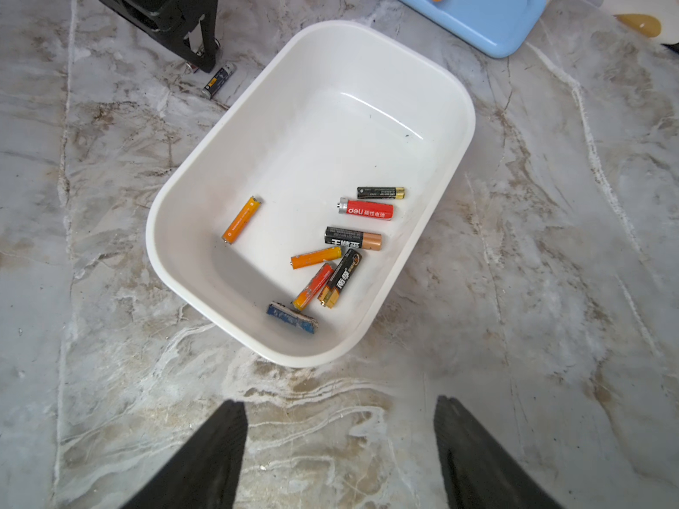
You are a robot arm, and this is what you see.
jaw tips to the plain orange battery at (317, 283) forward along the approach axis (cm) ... 14.0
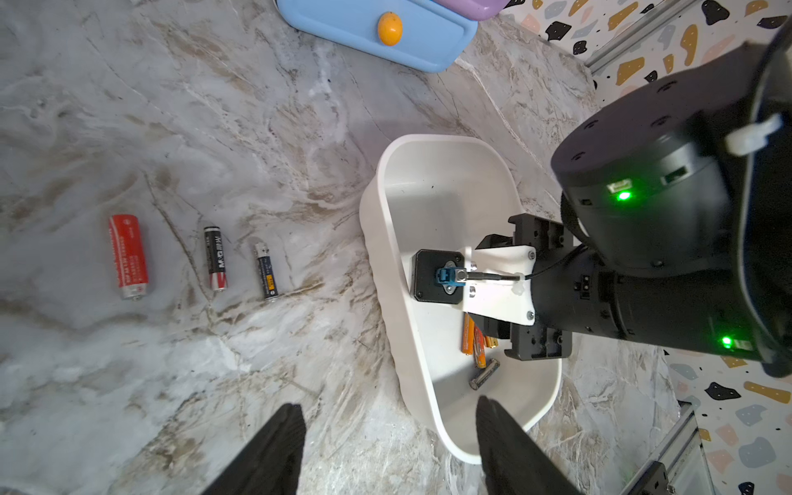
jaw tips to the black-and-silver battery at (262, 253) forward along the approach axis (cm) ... 12.3
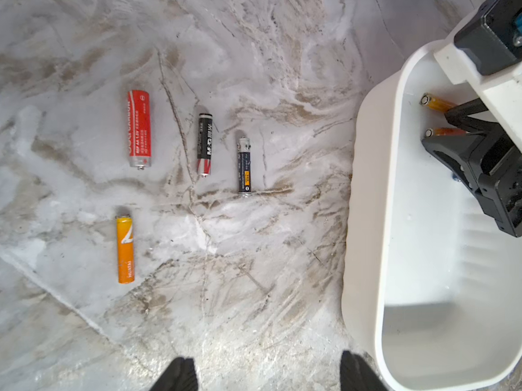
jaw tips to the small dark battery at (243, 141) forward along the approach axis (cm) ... 16.5
